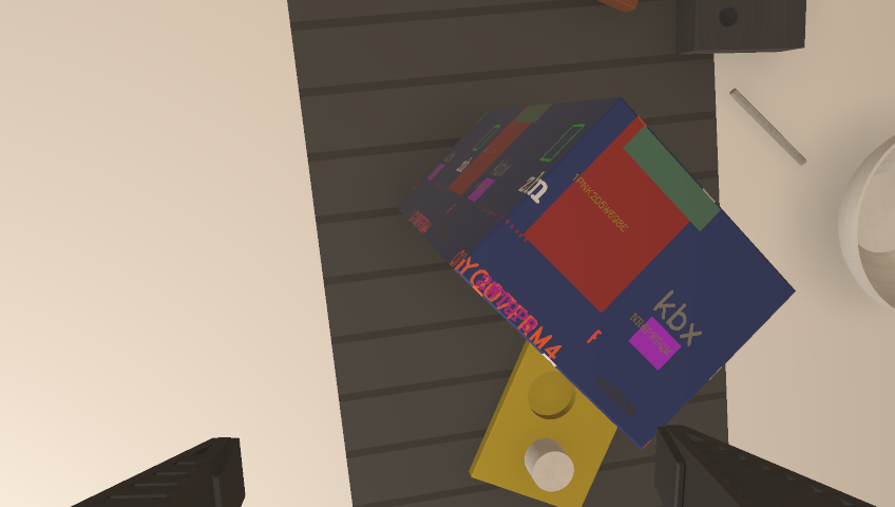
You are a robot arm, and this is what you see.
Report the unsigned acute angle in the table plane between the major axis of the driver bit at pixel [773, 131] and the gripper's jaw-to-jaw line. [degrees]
42
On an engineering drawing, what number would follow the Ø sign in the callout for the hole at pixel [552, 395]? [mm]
32
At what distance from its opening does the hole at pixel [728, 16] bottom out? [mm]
13
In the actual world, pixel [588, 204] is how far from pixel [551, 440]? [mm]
271
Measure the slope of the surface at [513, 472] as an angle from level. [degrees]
0
